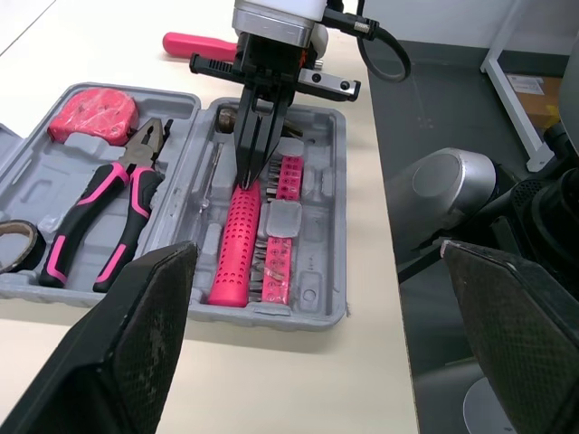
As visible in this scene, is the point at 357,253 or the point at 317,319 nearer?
the point at 317,319

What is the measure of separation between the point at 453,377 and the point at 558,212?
0.152 m

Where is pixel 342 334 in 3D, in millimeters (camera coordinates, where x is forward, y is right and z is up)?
(216, 30, -72)

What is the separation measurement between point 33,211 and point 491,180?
0.404m

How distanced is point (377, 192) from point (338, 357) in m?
0.137

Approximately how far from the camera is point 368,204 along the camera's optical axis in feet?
0.916

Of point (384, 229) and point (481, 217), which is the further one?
point (481, 217)

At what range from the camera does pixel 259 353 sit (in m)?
0.206

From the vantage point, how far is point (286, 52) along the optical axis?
0.212 meters

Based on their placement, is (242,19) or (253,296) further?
(253,296)

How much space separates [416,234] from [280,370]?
258 mm

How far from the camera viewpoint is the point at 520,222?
0.289 m

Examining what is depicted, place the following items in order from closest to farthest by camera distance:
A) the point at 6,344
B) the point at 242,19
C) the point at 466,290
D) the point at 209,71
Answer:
the point at 466,290
the point at 242,19
the point at 6,344
the point at 209,71

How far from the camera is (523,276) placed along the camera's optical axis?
7.1 centimetres

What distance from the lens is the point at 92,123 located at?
0.919ft

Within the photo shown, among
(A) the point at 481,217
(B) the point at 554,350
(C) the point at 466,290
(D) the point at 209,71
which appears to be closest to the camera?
(B) the point at 554,350

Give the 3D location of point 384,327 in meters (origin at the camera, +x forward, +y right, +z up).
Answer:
(0.220, 0.057, -0.069)

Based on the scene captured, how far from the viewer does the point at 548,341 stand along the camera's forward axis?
6.1cm

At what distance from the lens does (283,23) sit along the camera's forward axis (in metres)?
0.169

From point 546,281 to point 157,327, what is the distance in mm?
77

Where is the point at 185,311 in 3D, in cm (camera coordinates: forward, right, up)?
(9.1, -2.8, -2.4)

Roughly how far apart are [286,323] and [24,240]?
0.175m

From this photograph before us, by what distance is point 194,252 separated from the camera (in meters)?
0.102
